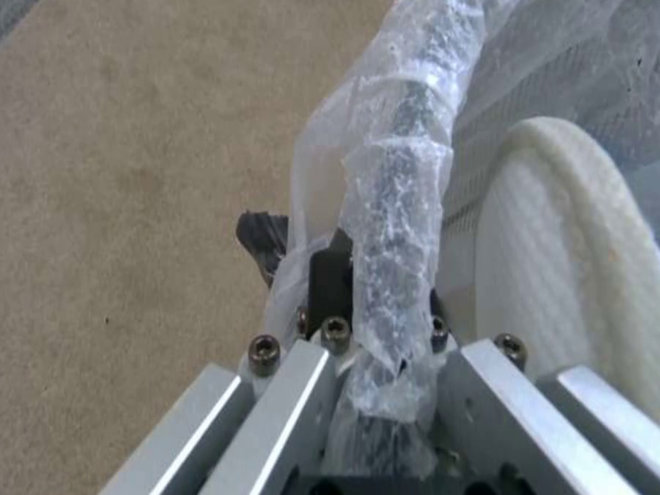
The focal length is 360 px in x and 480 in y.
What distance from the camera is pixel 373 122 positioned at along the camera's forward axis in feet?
0.327

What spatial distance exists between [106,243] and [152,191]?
8.4 cm

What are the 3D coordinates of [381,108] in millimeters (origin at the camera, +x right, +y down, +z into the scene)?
(14, -29, 98)

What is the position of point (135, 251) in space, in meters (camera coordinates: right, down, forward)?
(-0.259, 0.004, 0.471)

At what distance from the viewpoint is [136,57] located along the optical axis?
24.07 inches

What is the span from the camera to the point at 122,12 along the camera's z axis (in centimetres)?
64.8

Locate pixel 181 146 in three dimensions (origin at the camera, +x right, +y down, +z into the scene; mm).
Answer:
(-232, -119, 556)

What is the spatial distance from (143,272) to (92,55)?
33.7cm

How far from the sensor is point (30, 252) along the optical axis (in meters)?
0.441

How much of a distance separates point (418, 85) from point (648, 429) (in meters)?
0.074

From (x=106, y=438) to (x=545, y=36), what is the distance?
1.514 ft

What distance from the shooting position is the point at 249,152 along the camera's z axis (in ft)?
1.910

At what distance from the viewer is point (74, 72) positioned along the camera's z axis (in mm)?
570

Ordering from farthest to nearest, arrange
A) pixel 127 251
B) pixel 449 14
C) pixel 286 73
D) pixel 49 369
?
pixel 286 73, pixel 127 251, pixel 49 369, pixel 449 14

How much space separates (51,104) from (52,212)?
15.6cm

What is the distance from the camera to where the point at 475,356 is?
0.084 m

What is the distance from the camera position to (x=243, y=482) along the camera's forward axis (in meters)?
0.061

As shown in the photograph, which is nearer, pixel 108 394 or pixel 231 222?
pixel 108 394

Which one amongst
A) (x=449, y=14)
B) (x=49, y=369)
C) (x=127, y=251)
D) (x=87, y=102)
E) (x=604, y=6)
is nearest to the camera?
(x=449, y=14)

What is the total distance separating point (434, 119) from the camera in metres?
0.093

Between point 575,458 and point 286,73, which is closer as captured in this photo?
point 575,458

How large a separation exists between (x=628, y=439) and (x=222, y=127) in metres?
0.599

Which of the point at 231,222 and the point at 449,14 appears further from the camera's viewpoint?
the point at 231,222
